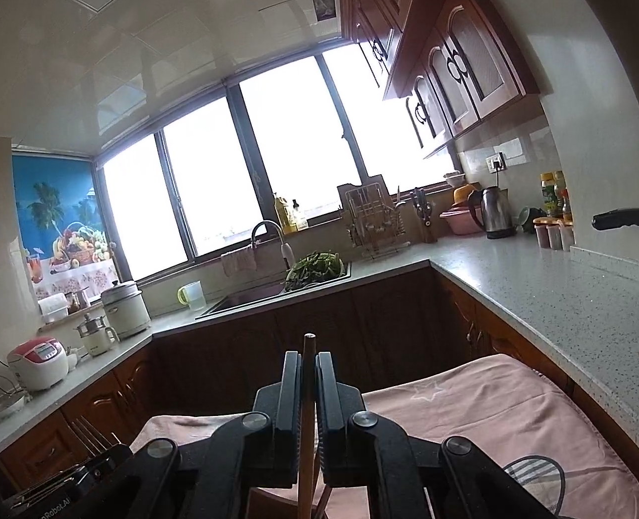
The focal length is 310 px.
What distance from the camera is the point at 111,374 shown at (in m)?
1.064

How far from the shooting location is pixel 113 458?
0.148 m

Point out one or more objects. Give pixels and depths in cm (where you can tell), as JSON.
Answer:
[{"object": "rice cooker", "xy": [35, 363]}, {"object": "wooden chopstick", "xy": [307, 438]}, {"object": "table", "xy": [472, 412], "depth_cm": 37.6}]

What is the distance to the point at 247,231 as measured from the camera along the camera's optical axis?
6.859 feet

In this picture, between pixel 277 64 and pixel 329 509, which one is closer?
pixel 329 509

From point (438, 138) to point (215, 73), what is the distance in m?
1.544

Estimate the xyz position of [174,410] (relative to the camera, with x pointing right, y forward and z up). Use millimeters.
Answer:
(-780, 1381, -809)

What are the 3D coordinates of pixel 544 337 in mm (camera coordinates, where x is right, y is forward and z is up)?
(378, 398, -121)

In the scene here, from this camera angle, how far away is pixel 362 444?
0.071m

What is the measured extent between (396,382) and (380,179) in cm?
108.4

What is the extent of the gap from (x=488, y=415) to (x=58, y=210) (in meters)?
2.522

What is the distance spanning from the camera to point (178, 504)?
0.169 feet

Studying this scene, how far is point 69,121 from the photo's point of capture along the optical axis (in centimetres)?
139.8

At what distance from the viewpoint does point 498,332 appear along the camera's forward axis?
0.641 m

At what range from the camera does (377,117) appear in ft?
6.254

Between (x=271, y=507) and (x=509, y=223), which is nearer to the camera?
(x=271, y=507)

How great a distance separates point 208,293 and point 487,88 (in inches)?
74.88
